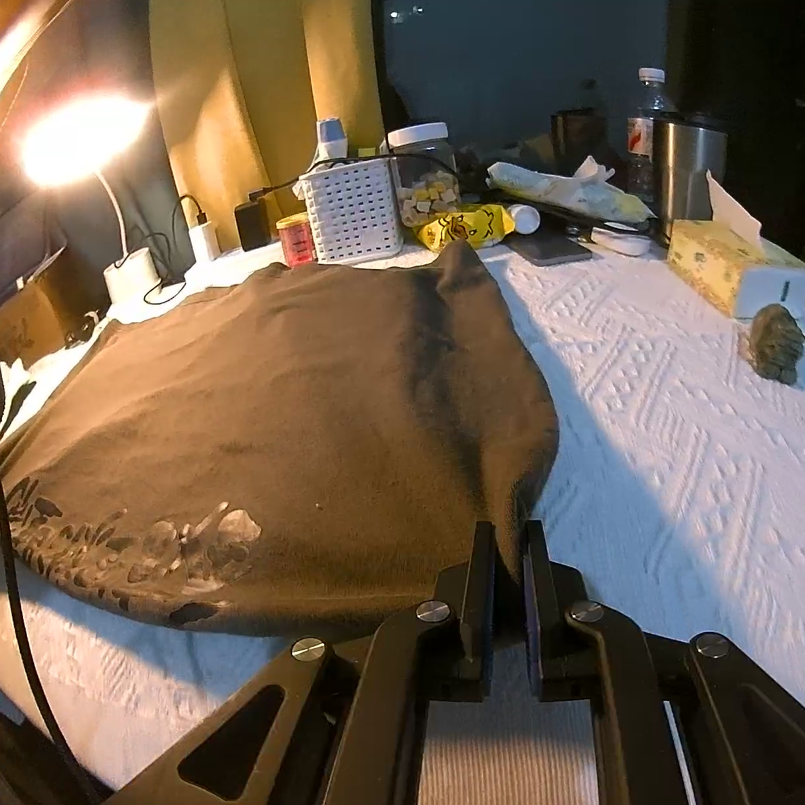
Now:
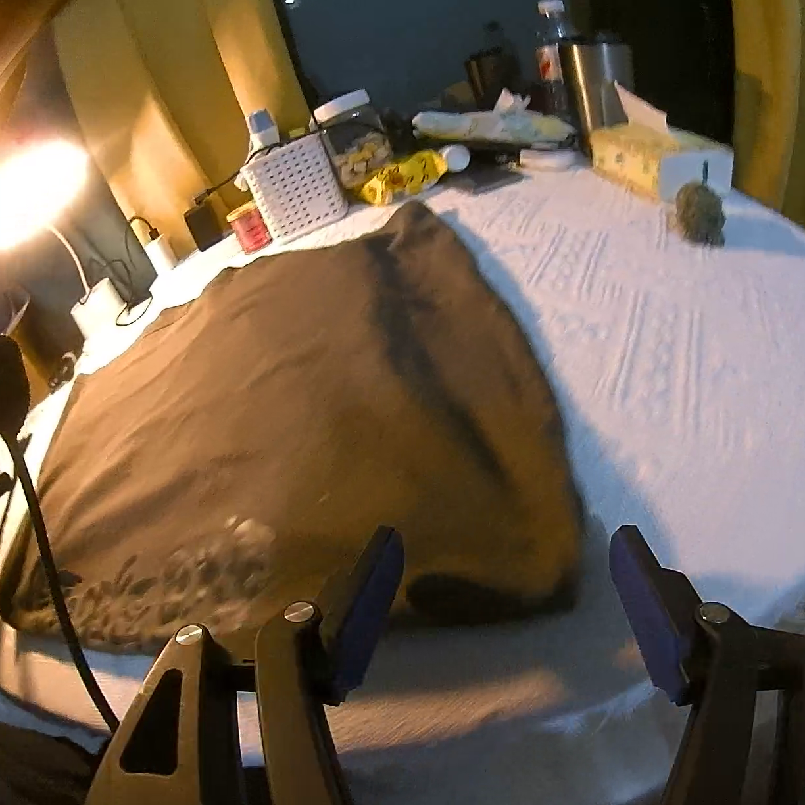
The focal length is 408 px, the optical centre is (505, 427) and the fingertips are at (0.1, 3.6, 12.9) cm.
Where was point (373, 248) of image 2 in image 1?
[421, 283]
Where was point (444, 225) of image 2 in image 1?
[490, 274]
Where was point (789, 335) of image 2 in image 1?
out of view
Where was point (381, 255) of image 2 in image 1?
[426, 291]
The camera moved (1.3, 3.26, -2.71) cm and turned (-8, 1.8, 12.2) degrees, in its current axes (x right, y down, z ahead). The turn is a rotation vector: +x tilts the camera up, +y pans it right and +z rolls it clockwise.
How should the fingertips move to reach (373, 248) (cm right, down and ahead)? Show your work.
Same point in image 1: (421, 283)
Lens distortion: too large to triangulate
Depth by eye ≈ 28.4 cm
Right of the camera ≈ -10.3 cm
Down from the camera ≈ -13.9 cm
From the fingertips = (right, down, depth) − fingertips = (-10.3, -13.9, 28.4) − (0.1, 3.6, 12.9) = (-10.4, -17.5, 15.5) cm
Between the fingers? no
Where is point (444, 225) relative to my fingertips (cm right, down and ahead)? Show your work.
Same point in image 1: (490, 274)
Lens distortion: too large to triangulate
Depth by eye ≈ 29.9 cm
Right of the camera ≈ -5.0 cm
Down from the camera ≈ -16.4 cm
From the fingertips = (right, down, depth) − fingertips = (-5.0, -16.4, 29.9) − (0.1, 3.6, 12.9) = (-5.1, -20.0, 17.0) cm
Between the fingers? no
